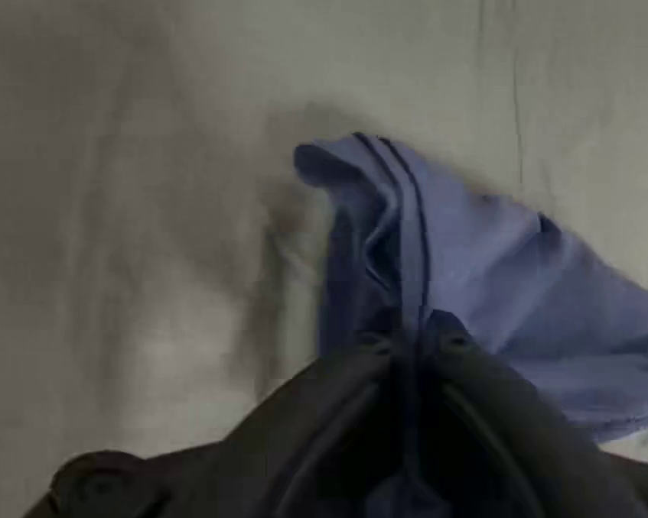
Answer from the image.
- How far into the scene is the surface at (561, 6), counting from the camera?
- 10.7 inches
- need distance the surface at (183, 115) to the surface at (574, 487)
- 5.8 inches
- How far into the scene is the surface at (43, 244), counting from the camera?
- 4.8 inches
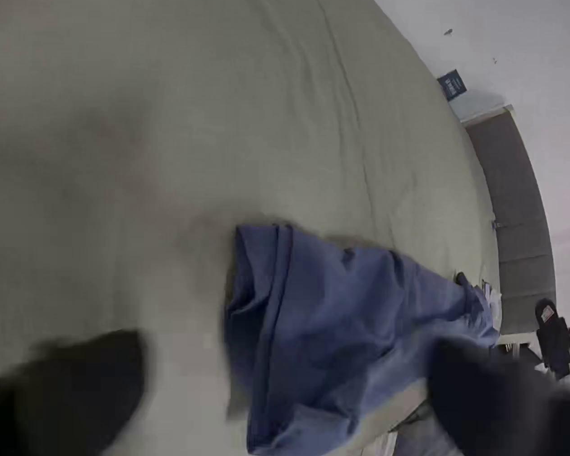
- How far into the scene is the surface at (97, 117), counting from the camera?
- 4.1 inches
- need distance the surface at (481, 88) to the surface at (106, 292)
- 63.0 inches
- How far into the scene is the surface at (351, 244), counting from the camera?
- 8.4 inches
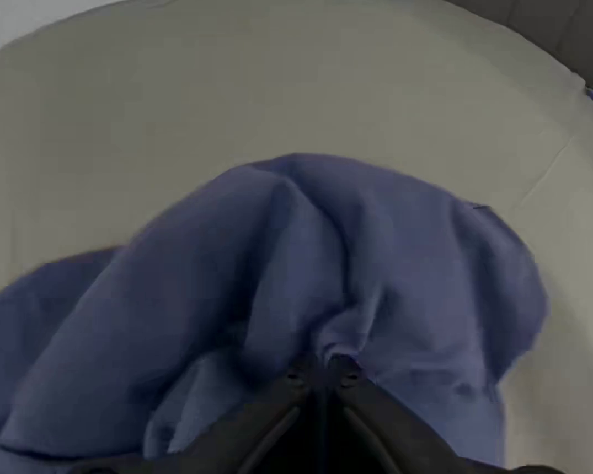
- How far into the scene is the surface at (195, 28), counting from the camera?
- 14.2 inches
- need distance the surface at (195, 28) to the surface at (489, 25)
- 26.7 inches
- How far into the scene is the surface at (559, 267), counting from the camera?
- 7.1 inches
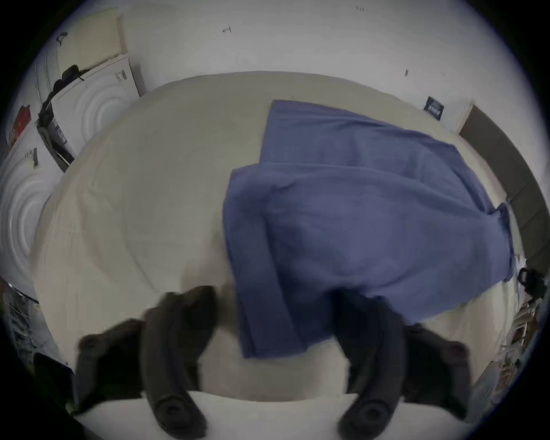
- How far into the scene is the surface at (139, 210), counting from the camera?
- 6.8 inches
- need distance the surface at (138, 288) to the surface at (382, 98)
- 33.3 inches
- How far into the scene is the surface at (239, 85), counting from the camera?
- 16.8 inches
